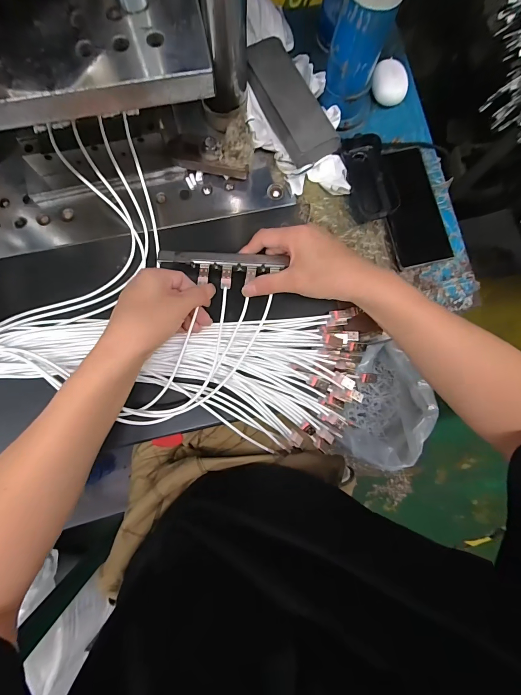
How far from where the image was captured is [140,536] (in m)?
0.483

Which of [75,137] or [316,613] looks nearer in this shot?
[316,613]

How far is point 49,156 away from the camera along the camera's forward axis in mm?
368

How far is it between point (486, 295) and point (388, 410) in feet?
1.495

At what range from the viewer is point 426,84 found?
1.345 meters

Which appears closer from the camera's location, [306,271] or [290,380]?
[306,271]

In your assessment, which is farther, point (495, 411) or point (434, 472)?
point (434, 472)

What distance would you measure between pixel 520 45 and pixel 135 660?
0.910 meters

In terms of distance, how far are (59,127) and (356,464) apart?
125.8 centimetres

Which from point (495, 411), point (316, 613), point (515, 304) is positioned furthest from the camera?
point (515, 304)

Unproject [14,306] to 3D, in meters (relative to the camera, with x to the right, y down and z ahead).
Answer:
(-0.336, -0.056, 0.438)

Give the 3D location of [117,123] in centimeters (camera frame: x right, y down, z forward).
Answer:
(-16.6, -25.9, 37.1)

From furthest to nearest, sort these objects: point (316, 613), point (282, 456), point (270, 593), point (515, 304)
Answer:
point (515, 304)
point (282, 456)
point (270, 593)
point (316, 613)

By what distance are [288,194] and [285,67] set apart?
5.31 inches

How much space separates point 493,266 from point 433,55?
35.29 inches

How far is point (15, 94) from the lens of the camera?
217mm

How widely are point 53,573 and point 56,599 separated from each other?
1.059ft

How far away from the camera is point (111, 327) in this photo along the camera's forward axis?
1.006 feet

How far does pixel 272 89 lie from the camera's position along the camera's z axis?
1.232 ft

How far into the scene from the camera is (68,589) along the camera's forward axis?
586 mm

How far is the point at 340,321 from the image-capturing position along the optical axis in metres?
0.398

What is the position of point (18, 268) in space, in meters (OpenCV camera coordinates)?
(-0.329, -0.108, 0.437)

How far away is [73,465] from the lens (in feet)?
0.972
